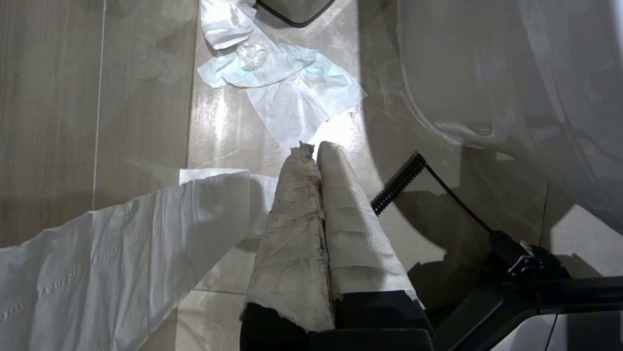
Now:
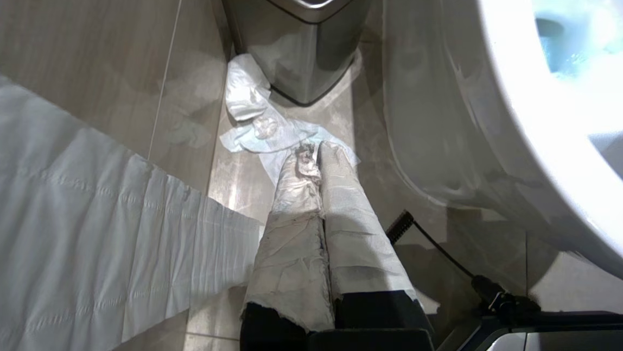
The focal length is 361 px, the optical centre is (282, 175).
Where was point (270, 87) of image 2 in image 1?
[256, 2]
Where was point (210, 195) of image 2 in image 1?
[192, 143]
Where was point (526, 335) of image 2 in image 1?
[556, 315]
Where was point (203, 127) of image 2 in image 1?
[176, 57]
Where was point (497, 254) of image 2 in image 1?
[514, 197]
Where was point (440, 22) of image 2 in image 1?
out of view
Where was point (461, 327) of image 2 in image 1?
[478, 296]
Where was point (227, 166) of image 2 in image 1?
[209, 105]
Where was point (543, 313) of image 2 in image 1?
[573, 283]
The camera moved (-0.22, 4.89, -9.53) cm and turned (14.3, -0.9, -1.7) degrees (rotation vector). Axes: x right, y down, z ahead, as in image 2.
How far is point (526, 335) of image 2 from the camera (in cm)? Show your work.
In image 1: (556, 315)
Lens distortion: small
Corrected for the turn = (556, 315) rotated by (-14.3, 0.9, 1.7) degrees = (601, 446)
Shift in y = 446 − 335 = 111 px
Pixels from centre = 446 − 175 = 271 px
Depth = (focal length × move down − pixels from centre × move ahead) / shift = (361 × 4.89 − 271 × (-9.53)) / 111 = (1765.29 − (-2582.63)) / 111 = 4347.92 / 111 = 39.2 cm
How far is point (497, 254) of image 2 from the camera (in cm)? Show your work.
In image 1: (514, 197)
Lens distortion: small
Corrected for the turn = (514, 197) rotated by (-14.3, 0.9, 1.7) degrees = (532, 299)
Shift in y = 299 − 254 = 45 px
Pixels from centre = 299 − 175 = 124 px
Depth = (focal length × move down − pixels from centre × move ahead) / shift = (361 × 4.89 − 124 × (-9.53)) / 45 = (1765.29 − (-1181.72)) / 45 = 2947.01 / 45 = 65.5 cm
